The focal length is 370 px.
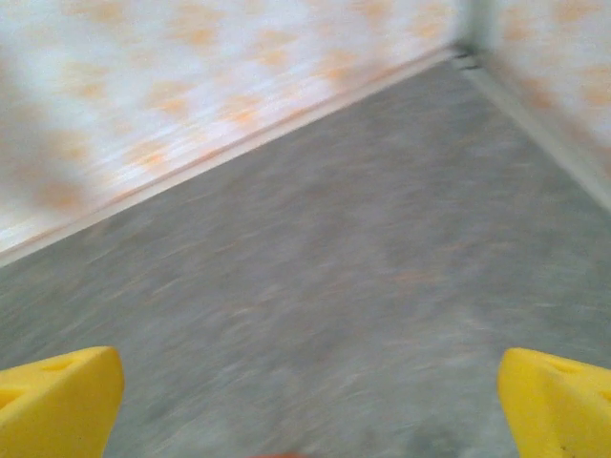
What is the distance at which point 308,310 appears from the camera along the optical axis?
1.265ft

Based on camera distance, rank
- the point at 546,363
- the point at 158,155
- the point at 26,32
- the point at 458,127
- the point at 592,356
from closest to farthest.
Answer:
the point at 546,363
the point at 592,356
the point at 26,32
the point at 458,127
the point at 158,155

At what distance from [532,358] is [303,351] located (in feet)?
0.998

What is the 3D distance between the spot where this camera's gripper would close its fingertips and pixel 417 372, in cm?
27.4

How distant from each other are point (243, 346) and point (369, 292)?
0.463 ft

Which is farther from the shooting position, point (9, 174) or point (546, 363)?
point (9, 174)

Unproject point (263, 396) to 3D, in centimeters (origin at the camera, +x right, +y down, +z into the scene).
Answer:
(-4.3, 16.3, 35.4)

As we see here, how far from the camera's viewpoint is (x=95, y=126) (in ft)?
1.522

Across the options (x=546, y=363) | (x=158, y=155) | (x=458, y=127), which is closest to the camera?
(x=546, y=363)

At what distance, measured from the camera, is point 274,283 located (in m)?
0.411

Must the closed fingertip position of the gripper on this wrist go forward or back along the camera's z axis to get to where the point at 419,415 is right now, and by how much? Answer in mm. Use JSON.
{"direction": "forward", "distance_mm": 221}

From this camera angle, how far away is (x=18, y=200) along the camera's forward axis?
0.508 meters

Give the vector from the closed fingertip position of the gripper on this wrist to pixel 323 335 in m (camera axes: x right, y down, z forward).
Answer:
(0.013, 0.073, 0.275)

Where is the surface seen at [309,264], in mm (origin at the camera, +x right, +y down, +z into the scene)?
(0, 43, 411)

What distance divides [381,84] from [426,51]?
3.66 inches

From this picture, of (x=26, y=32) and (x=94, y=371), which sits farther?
(x=26, y=32)

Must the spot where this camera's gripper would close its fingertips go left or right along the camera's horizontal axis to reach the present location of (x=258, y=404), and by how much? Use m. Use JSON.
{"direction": "left", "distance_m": 0.049}

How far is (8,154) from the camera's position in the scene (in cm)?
45.3

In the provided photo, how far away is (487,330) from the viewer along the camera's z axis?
1.094ft

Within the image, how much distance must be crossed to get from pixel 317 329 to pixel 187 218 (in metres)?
0.235

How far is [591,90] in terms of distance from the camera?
15.92 inches

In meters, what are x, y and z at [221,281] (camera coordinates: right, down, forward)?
(-0.100, 0.063, 0.429)

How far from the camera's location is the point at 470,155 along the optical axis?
428 mm

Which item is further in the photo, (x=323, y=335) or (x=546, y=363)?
(x=323, y=335)

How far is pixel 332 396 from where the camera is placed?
0.339 metres

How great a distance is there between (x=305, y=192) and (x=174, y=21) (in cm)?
23.8

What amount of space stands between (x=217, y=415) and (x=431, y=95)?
17.81 inches
